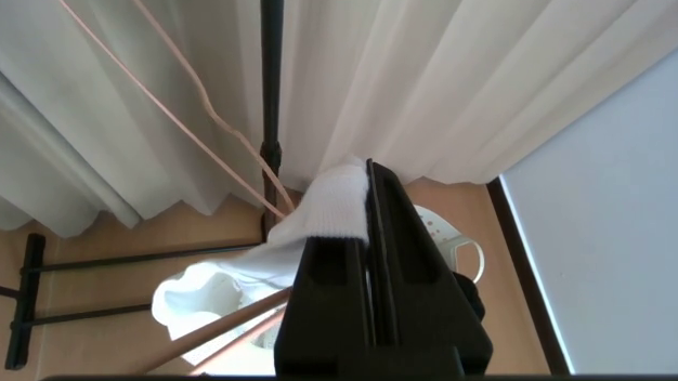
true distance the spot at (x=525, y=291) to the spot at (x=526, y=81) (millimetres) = 940
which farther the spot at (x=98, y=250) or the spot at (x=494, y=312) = spot at (x=494, y=312)
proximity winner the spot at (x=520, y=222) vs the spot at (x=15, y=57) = spot at (x=15, y=57)
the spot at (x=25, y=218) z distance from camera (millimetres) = 1090
